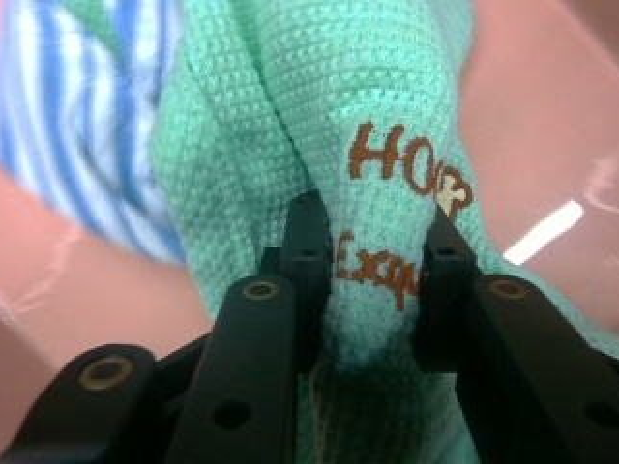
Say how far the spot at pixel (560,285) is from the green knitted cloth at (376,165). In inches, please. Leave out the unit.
2.8
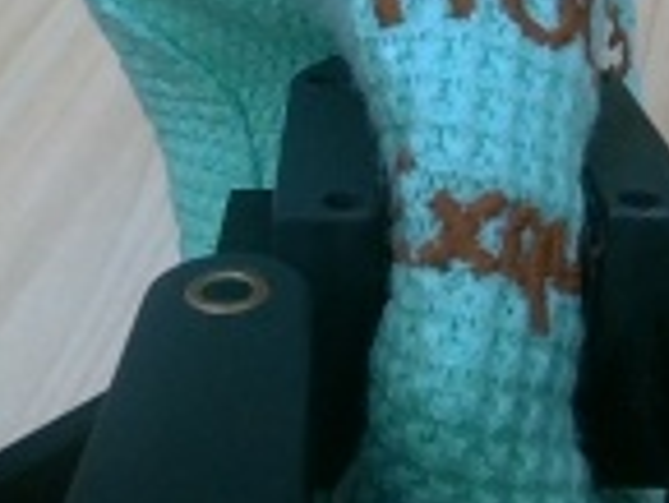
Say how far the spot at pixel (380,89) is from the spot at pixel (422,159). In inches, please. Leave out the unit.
0.3
